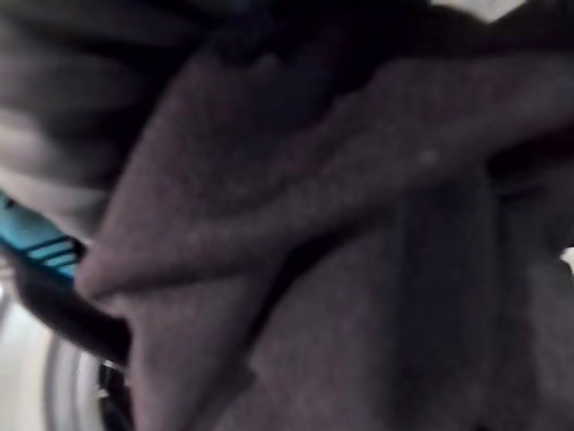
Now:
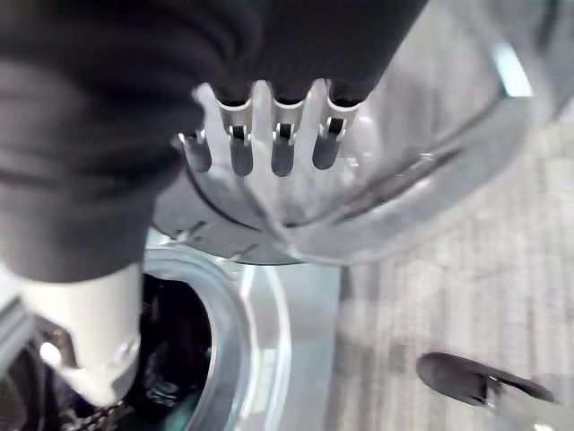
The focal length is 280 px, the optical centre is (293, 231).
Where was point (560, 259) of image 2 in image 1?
moved
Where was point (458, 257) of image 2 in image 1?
moved
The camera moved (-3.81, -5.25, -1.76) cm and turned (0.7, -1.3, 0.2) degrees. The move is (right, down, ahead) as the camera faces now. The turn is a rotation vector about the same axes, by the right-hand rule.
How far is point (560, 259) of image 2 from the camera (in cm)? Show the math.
In image 1: it moved, so can't triangulate
Depth ≈ 6.2 cm
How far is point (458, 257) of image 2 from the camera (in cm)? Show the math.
In image 1: it moved, so can't triangulate
Depth ≈ 7.0 cm
